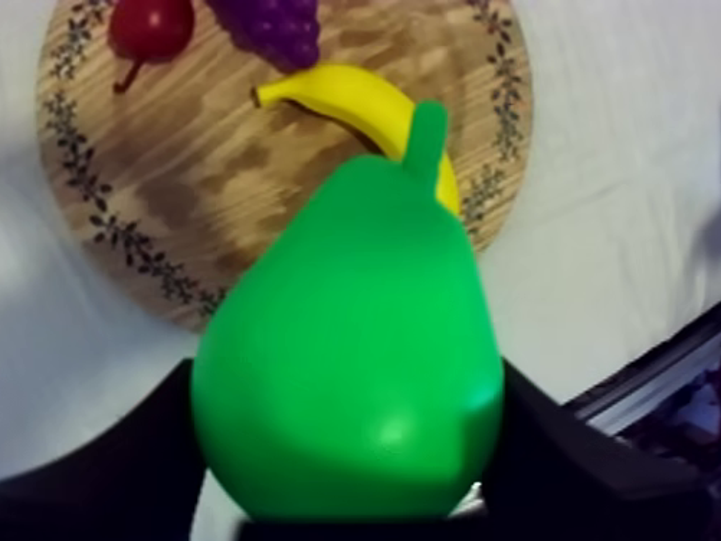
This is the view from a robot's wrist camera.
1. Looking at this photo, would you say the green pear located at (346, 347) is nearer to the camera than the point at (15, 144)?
Yes
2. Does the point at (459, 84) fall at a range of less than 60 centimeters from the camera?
Yes
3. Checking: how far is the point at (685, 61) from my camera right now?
44.0 centimeters
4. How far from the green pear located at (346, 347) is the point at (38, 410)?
34.1 centimeters
